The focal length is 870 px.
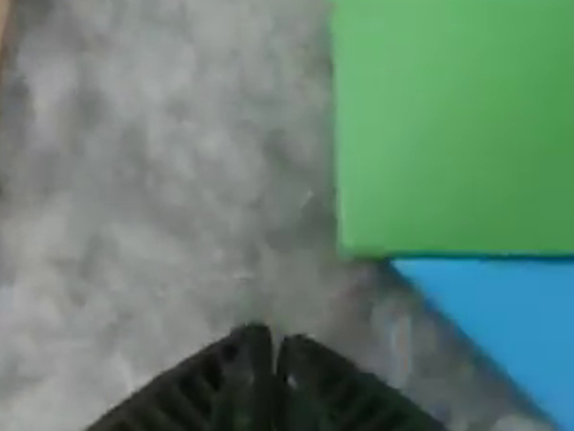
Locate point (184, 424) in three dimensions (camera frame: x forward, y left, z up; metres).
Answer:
(0.108, 0.013, -0.026)

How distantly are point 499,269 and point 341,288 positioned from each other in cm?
2.3

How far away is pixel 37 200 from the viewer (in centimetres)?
12.2

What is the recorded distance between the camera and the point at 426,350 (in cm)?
12.6

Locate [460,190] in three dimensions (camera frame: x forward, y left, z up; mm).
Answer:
(113, -23, 3)

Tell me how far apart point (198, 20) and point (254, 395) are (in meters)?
0.051

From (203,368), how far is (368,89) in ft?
0.140

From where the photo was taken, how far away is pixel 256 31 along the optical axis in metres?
0.121

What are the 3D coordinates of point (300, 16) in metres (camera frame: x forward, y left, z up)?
(0.121, -0.002, 0.028)

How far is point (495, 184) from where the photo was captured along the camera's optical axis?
0.369ft

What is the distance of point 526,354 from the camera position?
0.380 ft

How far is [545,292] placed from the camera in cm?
11.5

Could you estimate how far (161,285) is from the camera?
0.123 m

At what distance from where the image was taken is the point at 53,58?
12.0cm

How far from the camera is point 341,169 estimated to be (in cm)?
11.4

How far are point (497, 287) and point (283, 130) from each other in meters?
0.037

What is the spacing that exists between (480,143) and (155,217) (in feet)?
0.150

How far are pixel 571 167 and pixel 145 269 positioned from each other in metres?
0.059
